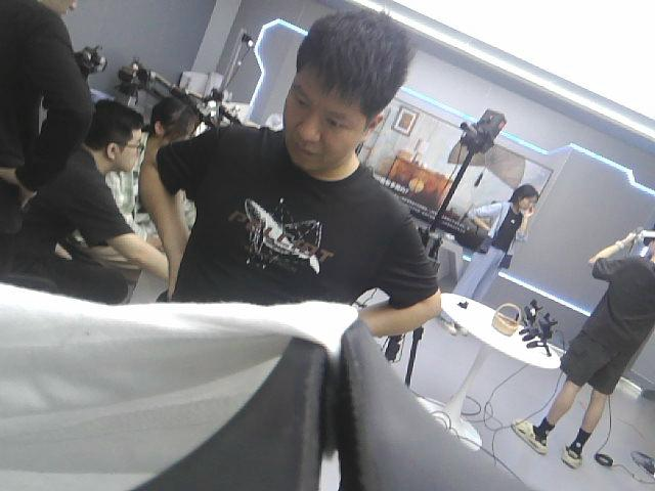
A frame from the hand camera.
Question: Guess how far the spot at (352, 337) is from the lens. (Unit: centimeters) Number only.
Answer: 10.7

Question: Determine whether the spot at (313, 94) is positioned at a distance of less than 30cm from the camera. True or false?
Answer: False.

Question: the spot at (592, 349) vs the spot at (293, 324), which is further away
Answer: spot at (592, 349)

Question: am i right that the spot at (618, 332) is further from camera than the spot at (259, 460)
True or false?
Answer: True.

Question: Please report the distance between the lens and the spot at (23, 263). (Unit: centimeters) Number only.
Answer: 174.1

